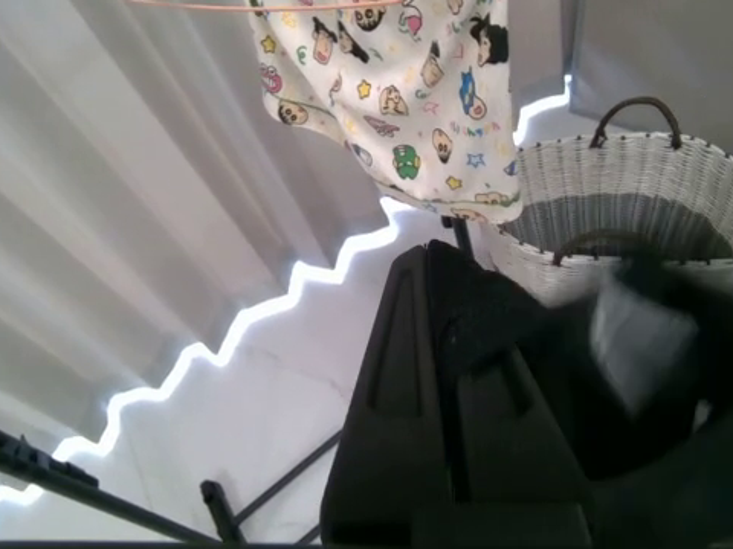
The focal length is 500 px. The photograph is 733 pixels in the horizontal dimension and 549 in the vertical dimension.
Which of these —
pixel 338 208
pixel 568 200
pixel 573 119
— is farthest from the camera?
pixel 573 119

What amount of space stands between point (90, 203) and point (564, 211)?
100.3 cm

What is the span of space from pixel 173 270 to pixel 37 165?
37.6 centimetres

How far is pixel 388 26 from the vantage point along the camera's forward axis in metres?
0.559

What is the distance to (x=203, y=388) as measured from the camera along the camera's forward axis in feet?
4.431

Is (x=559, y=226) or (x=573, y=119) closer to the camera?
(x=559, y=226)

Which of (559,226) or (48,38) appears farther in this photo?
(559,226)

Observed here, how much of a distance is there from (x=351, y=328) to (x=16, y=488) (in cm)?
93.1

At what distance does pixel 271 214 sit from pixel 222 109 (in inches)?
12.35

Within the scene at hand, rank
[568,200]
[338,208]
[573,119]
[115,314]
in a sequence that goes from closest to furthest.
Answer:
[568,200]
[115,314]
[338,208]
[573,119]

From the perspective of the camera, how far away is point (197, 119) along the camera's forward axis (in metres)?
1.100

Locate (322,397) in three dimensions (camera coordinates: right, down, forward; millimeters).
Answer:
(-107, 305, 1236)

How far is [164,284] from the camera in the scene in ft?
4.109

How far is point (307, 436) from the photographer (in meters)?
1.182

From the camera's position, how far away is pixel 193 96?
106.9 cm

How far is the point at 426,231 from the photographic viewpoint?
147.3 centimetres

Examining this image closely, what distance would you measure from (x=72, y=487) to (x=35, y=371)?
627mm

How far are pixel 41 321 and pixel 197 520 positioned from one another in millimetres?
573

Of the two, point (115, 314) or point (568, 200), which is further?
point (115, 314)

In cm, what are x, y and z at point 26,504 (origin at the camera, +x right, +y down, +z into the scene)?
(-84.7, 57.4, 125.9)

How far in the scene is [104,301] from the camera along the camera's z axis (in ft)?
3.935

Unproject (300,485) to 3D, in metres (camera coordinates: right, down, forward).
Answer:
(-0.147, 0.472, 1.109)

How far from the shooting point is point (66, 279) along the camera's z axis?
1122mm
